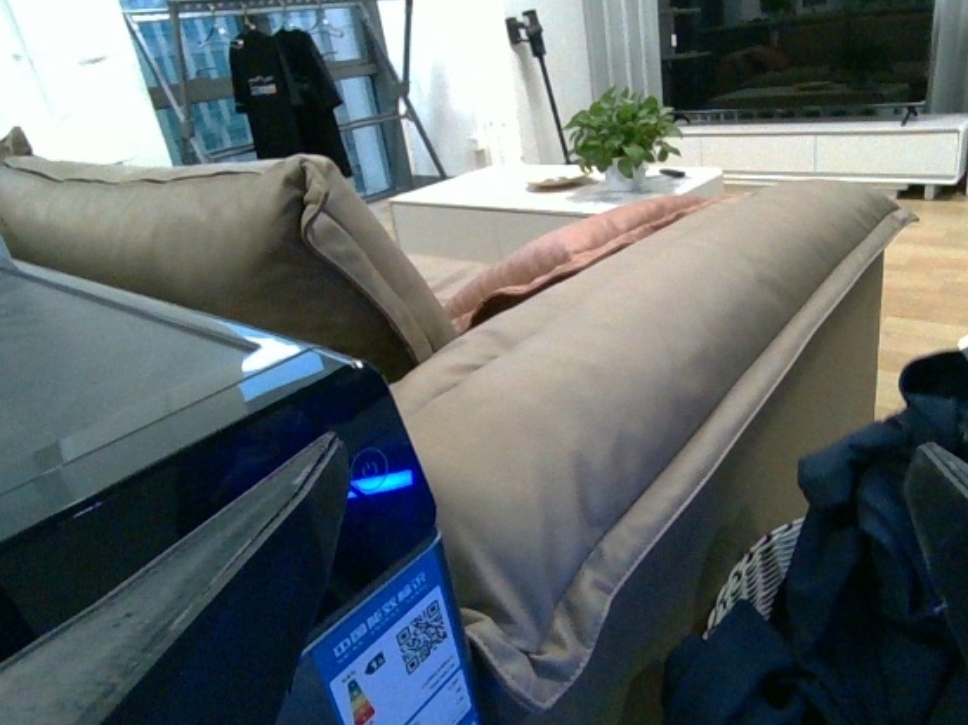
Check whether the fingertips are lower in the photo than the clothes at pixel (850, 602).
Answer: No.
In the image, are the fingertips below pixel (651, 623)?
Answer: No.
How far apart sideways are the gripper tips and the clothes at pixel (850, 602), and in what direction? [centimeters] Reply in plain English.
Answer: With respect to the gripper tips, the lateral displacement of the clothes at pixel (850, 602) is 18.6cm to the right.
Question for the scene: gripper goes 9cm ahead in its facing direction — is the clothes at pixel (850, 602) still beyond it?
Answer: yes
